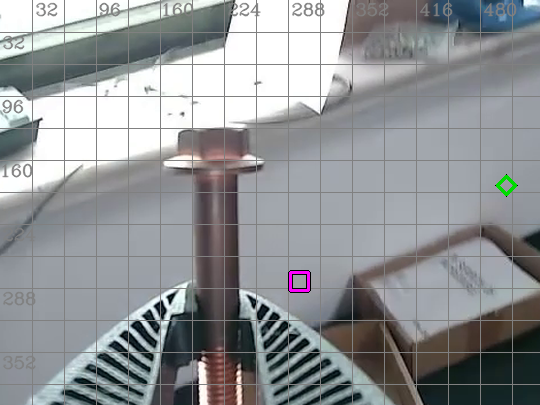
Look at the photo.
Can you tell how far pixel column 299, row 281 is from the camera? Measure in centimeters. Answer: ~54.9 cm
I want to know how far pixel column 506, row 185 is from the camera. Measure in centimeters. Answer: ~62.3 cm
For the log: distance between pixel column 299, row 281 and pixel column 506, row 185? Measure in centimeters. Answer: ~27.6 cm
